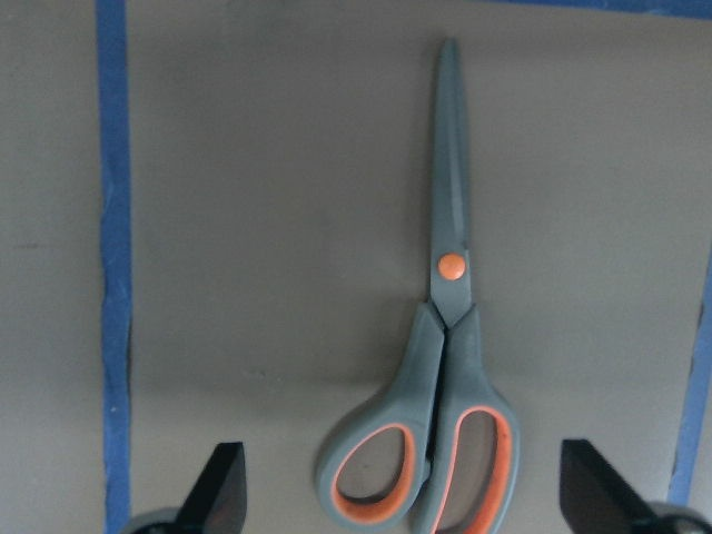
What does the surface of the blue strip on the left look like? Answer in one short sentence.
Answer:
It is plain blue with slightly uneven, wrinkled edges, like tape.
What's the camera's distance to the point at (187, 96)? No need to be exact. Use a full sentence.
Answer:
The camera's distance to the point at (187, 96) comes out to 7 inches.
Give me the depth of the scissors at pixel (445, 366). No need to be exact. Use a full sentence.
Answer:
The scissors at pixel (445, 366) have a depth from the camera of 8 inches.
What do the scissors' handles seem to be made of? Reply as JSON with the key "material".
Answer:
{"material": "plastic"}
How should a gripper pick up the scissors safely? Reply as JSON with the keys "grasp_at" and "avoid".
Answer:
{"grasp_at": "the handles, with the blades kept closed", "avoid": "the pointed tip and the cutting edges"}
